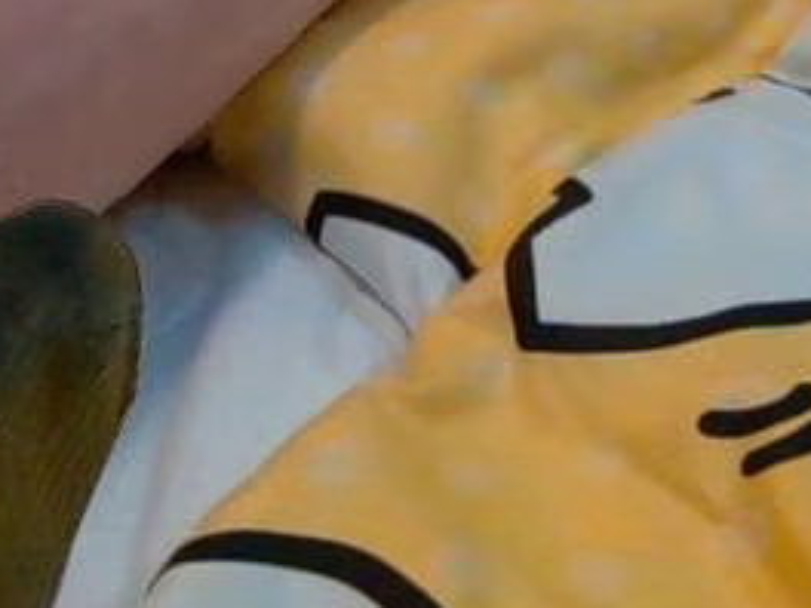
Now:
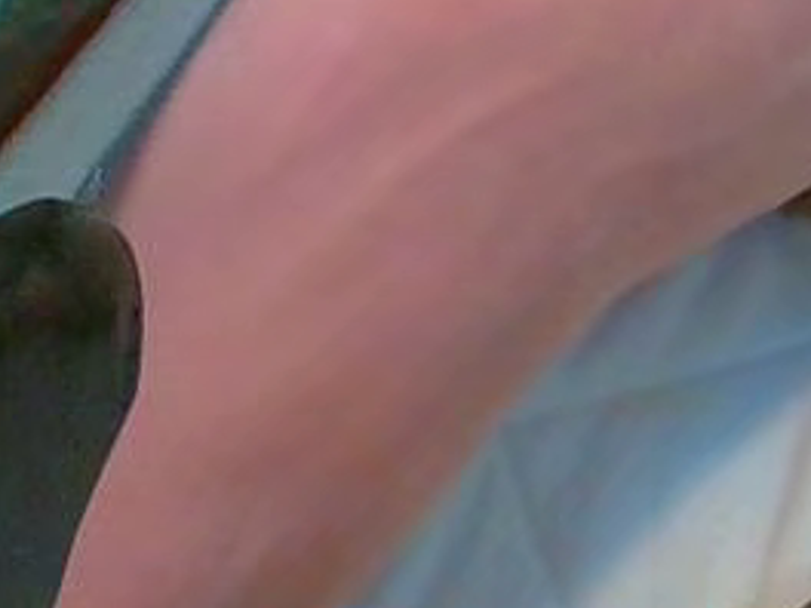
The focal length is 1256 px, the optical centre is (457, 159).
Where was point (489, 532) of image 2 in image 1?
out of view
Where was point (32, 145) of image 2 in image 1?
out of view
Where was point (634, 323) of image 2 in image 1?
out of view
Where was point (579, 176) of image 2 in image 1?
out of view
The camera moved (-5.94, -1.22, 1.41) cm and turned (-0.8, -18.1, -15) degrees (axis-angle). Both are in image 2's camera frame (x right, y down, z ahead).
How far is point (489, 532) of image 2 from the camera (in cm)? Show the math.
Same point in image 1: out of view, so can't triangulate
Depth by eye ≈ 23.4 cm
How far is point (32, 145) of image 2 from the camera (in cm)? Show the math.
Same point in image 1: out of view, so can't triangulate
Depth by eye ≈ 15.2 cm
